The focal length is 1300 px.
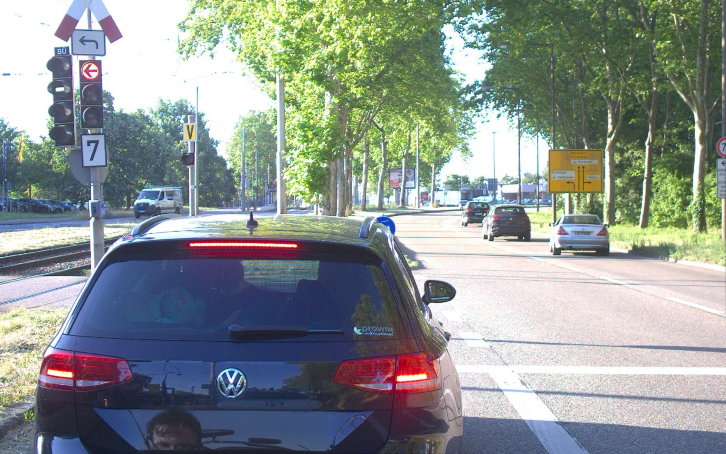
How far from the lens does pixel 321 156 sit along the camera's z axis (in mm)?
40680

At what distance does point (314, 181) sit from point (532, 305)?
21.7 metres

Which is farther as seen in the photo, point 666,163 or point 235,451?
point 666,163

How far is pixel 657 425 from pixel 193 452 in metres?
5.05

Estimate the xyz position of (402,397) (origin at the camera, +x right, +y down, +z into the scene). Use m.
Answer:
(0.16, 0.65, 4.84)

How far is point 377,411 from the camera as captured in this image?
15.3 ft

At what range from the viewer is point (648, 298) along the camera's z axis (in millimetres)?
21267

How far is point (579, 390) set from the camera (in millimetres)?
10712

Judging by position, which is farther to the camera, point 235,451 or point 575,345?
point 575,345

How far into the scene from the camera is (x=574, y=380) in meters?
11.3

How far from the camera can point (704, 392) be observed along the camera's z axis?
34.8ft

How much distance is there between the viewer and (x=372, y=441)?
4.75m

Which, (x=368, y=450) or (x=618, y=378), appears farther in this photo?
(x=618, y=378)

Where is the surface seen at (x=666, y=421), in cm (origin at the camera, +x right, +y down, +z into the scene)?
(218, 141, 920)

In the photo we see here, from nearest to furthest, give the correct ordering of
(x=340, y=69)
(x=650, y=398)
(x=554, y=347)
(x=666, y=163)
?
(x=650, y=398) → (x=554, y=347) → (x=340, y=69) → (x=666, y=163)

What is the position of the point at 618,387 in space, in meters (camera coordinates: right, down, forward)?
(2.16, 1.38, 10.88)

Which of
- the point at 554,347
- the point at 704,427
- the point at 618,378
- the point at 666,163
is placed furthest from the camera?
the point at 666,163

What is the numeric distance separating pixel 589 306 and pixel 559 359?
6.81 meters

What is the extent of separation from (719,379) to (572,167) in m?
56.6

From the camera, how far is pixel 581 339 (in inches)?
577

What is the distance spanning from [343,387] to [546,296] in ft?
54.7

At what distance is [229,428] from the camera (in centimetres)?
465

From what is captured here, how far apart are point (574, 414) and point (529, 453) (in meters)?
1.57
